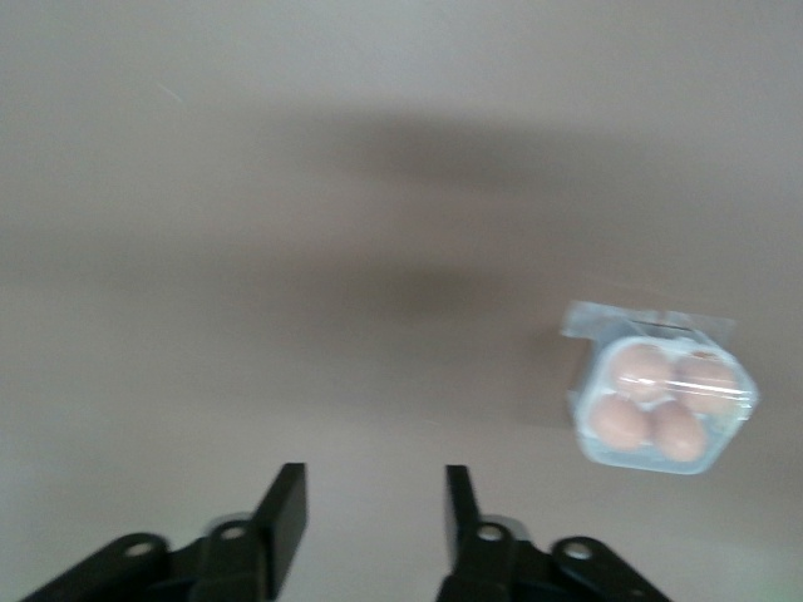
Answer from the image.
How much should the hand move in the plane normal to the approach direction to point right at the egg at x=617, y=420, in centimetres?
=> 16.7cm right, 3.9cm down
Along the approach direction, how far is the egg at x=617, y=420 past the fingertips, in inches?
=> 7.5in
